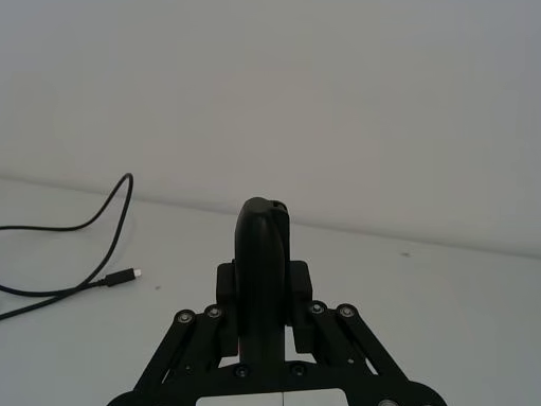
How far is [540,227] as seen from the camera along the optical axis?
53.3 cm

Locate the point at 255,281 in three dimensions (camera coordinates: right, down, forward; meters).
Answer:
(-0.006, 0.029, 0.153)

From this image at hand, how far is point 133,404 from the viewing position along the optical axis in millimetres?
104

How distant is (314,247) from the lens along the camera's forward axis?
0.478 metres

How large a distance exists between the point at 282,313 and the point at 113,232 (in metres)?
0.361

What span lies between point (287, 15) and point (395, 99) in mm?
155

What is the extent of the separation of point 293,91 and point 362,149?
111mm

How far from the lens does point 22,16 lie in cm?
47.3

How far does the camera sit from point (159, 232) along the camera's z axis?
18.81 inches

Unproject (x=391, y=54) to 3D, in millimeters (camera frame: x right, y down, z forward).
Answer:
(133, -164, 461)

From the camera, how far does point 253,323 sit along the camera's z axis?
15.5 centimetres

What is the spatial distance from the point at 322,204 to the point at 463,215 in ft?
0.588

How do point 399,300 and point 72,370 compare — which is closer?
point 72,370

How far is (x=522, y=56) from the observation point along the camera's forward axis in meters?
0.451

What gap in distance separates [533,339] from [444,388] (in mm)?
108

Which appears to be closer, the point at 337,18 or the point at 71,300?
the point at 71,300

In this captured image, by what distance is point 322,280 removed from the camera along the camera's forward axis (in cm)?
42.5

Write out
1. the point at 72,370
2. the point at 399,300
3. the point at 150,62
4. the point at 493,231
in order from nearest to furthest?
the point at 72,370, the point at 399,300, the point at 150,62, the point at 493,231

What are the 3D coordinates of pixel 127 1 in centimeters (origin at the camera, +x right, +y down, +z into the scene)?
(-16.3, -23.0, 45.6)

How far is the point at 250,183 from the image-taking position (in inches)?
21.69

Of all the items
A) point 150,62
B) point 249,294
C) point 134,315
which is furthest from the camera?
point 150,62

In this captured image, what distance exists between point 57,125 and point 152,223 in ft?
0.654

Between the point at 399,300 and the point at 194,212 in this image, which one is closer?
the point at 399,300
